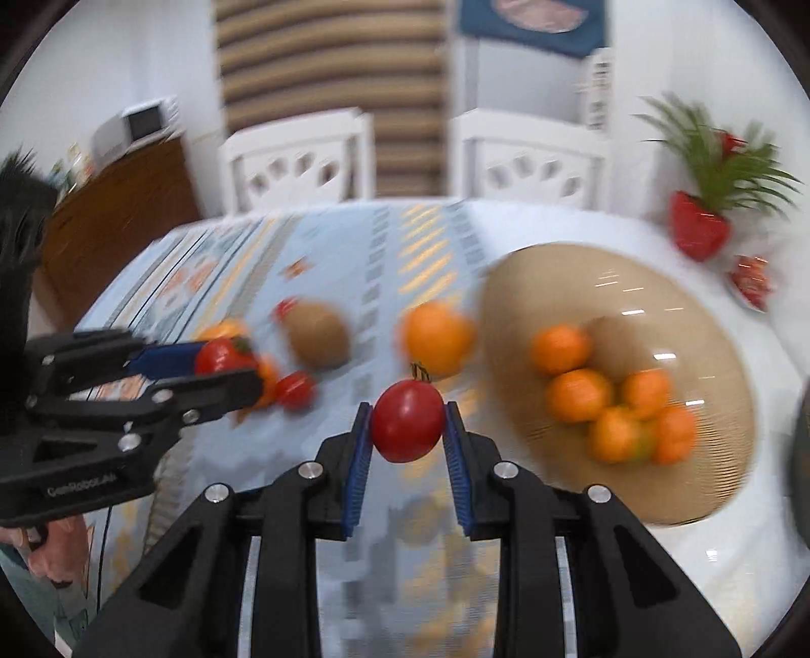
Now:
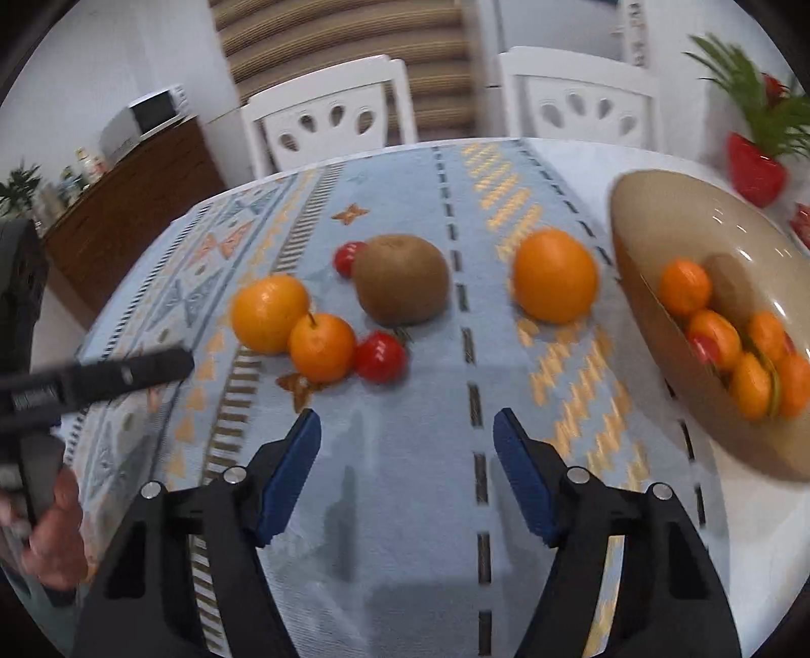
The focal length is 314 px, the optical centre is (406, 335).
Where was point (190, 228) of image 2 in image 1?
[165, 256]
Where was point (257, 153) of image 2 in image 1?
[231, 189]
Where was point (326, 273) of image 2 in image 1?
[269, 319]
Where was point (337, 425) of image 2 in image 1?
[260, 440]
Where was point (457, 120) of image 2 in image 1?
[424, 166]
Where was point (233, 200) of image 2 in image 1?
[205, 235]
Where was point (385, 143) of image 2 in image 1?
[344, 194]
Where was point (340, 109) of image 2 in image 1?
[309, 158]
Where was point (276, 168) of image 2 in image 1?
[247, 205]
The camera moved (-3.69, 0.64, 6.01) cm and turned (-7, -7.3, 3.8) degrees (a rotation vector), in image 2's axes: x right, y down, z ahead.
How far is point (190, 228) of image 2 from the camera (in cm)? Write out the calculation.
In image 1: (165, 256)
Lens distortion: too large to triangulate
Estimated depth ~ 42.7 cm
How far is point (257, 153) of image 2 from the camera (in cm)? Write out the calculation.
In image 1: (231, 189)
Lens distortion: too large to triangulate
Estimated depth ~ 55.2 cm
